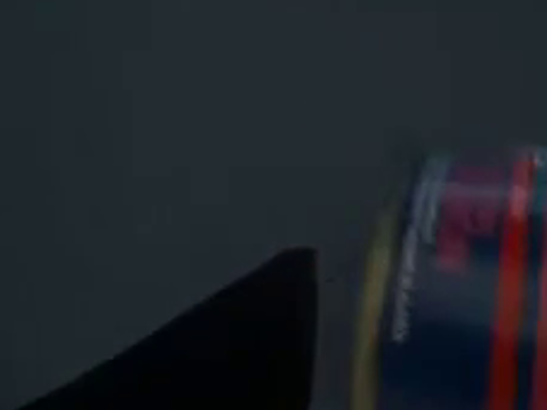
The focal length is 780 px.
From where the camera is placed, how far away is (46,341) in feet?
0.80

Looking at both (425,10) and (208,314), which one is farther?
(425,10)

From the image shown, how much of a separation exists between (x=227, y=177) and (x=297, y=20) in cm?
5.4

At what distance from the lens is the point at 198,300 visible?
0.23 metres

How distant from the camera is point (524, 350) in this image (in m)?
0.13

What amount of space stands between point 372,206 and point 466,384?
101 millimetres

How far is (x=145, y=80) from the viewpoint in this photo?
25.7 cm

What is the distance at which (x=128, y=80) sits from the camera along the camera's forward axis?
0.26 m

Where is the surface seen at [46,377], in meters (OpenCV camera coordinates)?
(-0.062, 0.048, 0.241)

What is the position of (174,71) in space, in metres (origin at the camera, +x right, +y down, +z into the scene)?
(-0.030, -0.042, 0.255)

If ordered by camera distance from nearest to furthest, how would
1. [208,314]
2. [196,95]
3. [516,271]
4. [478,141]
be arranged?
[208,314] → [516,271] → [478,141] → [196,95]

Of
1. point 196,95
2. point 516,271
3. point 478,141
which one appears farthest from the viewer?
point 196,95

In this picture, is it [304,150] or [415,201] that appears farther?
[304,150]

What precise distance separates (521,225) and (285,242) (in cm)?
10.6

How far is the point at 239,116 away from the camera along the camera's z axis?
244mm

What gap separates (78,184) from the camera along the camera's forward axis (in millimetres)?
254

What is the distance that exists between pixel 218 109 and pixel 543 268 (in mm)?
140

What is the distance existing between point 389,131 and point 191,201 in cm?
6.2

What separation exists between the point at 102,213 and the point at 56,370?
4.6 centimetres

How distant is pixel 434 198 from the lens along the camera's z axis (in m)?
0.14

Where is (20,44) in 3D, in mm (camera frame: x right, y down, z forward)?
(-81, -53, 272)

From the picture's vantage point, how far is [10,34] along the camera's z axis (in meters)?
0.28

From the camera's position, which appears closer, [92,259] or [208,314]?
[208,314]
